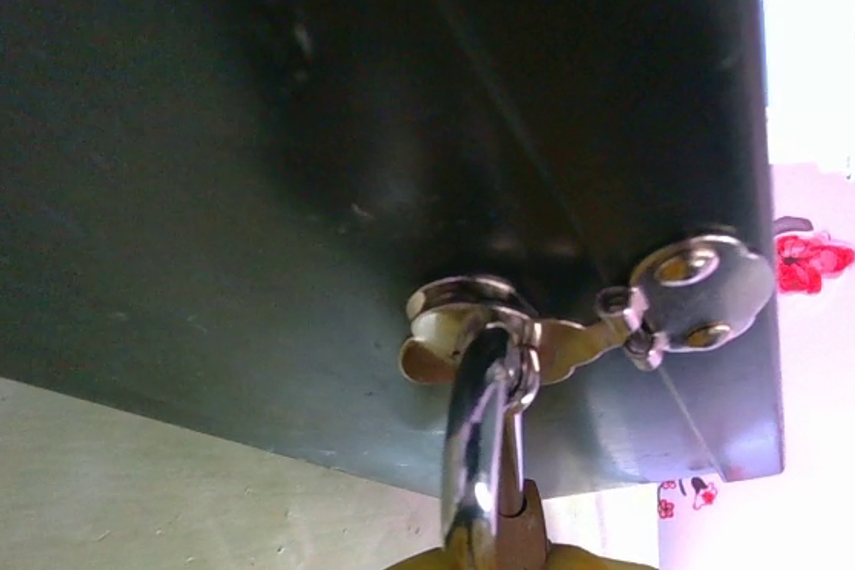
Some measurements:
Decreasing the gripper's distance from the silver riveted plate seen at [697, 298] requires a lateral move to the right.
Sliding the silver riveted plate seen at [697, 298] over to the padlock seen at [478, 497] would move it in the image in this vertical direction: down.
Horizontal move in the image needed to bring the silver riveted plate seen at [697, 298] to the padlock seen at [478, 497]: left.
